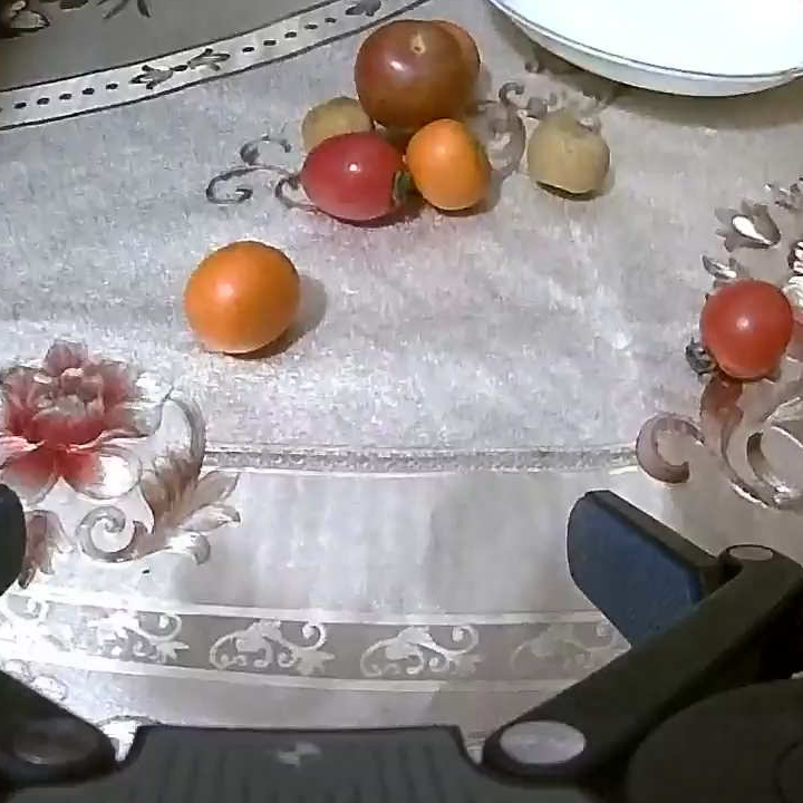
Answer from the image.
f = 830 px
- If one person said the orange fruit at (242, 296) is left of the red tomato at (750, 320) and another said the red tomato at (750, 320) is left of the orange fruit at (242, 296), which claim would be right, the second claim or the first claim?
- The first claim
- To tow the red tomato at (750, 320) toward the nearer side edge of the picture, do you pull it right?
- Yes
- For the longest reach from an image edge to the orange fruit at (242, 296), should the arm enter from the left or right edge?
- Right
